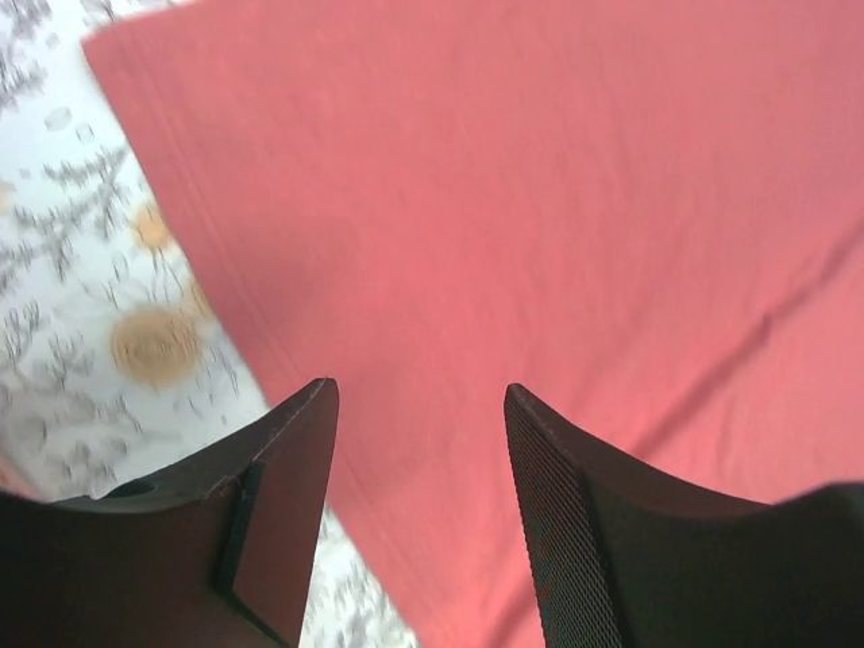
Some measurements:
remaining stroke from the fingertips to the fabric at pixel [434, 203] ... 0.134 m.
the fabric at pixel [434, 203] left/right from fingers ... Right by 0.007 m.
